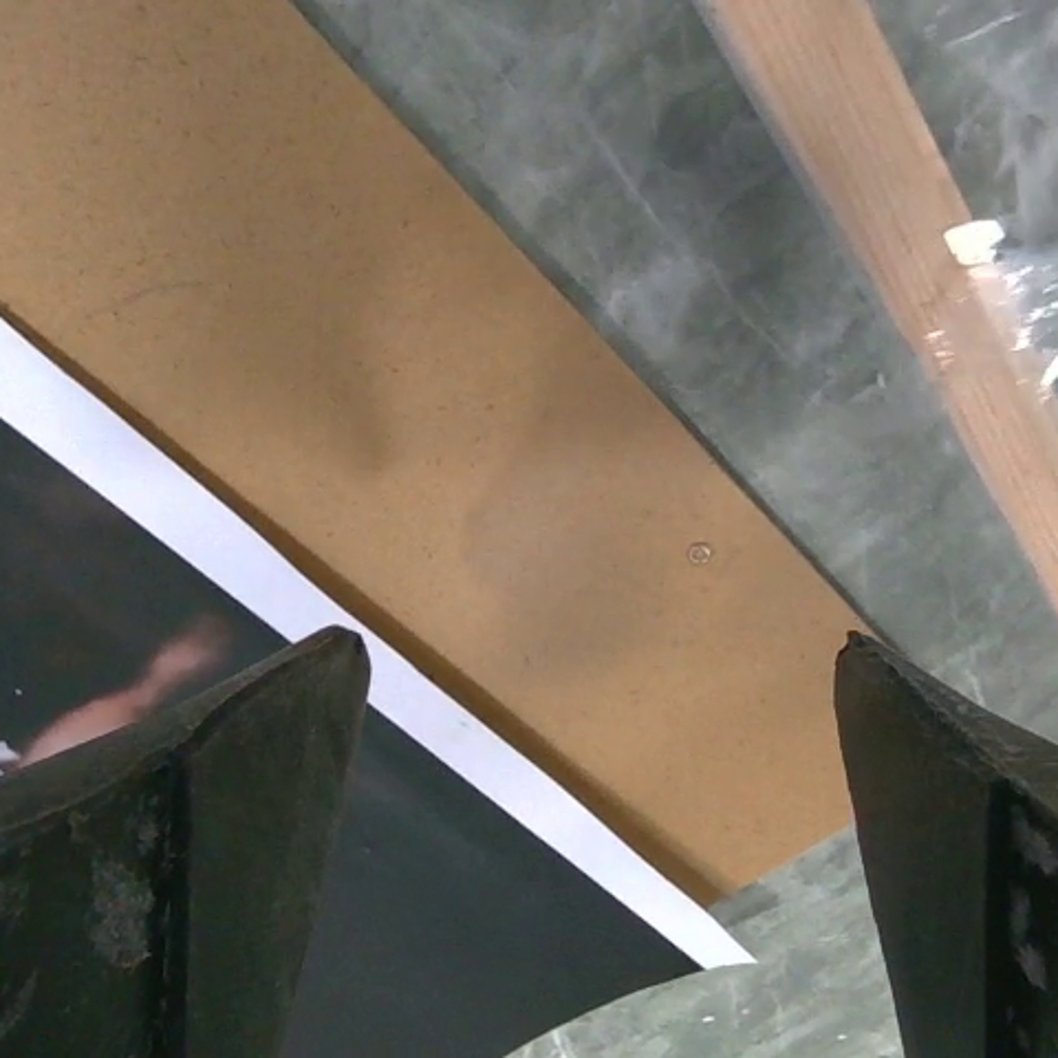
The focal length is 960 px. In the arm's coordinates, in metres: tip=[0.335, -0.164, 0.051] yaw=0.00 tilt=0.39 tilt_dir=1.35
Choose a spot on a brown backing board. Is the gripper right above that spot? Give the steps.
Brown backing board: pixel (146, 164)
Going straight down, the gripper lands at: (586, 531)
Error right in the picture ≈ -0.065 m
Error up in the picture ≈ 0.067 m
Picture right, in the arm's axes = (cos(yaw), sin(yaw)) = (cos(0.00), sin(0.00)) = (1.000, 0.000)
Picture up, in the arm's axes = (-sin(yaw), cos(yaw)) = (0.000, 1.000)
Move = error right * picture right + error up * picture up = -0.065 * (1.000, 0.000) + 0.067 * (0.000, 1.000) = (-0.065, 0.067) m
Goal = tip + move = (0.335, -0.164) + (-0.065, 0.067) = (0.270, -0.097) m
Length of the move = sqrt((-0.065)^2 + 0.067^2) = 0.093 m
Lined up (within 0.02 m)? 0.093 >= 0.02, so no
